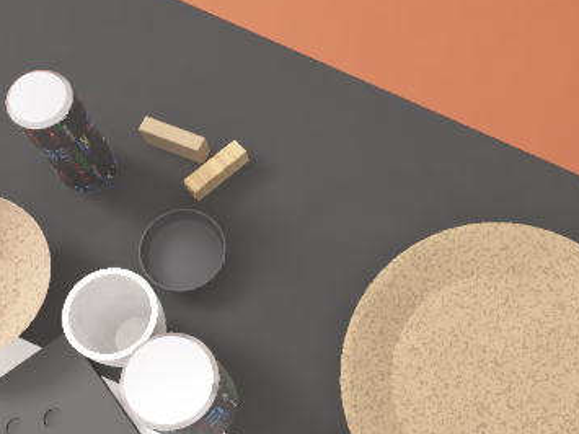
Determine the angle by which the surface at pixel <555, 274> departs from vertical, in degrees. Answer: 64 degrees
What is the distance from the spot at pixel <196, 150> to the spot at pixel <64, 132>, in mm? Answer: 126 mm
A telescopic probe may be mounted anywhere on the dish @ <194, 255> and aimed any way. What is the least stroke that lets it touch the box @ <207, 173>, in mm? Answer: 16 mm
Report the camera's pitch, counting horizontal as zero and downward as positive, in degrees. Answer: 68 degrees
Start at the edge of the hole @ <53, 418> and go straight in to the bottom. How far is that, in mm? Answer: 4 mm
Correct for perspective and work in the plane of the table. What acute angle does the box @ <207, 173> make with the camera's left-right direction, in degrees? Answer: 41 degrees
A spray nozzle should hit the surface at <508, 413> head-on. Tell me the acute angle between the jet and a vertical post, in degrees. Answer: 0 degrees
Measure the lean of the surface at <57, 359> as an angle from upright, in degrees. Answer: 90 degrees
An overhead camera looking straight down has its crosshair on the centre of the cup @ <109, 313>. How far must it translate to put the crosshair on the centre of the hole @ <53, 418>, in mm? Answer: 95 mm
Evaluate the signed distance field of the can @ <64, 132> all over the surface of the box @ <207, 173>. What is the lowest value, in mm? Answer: 69 mm
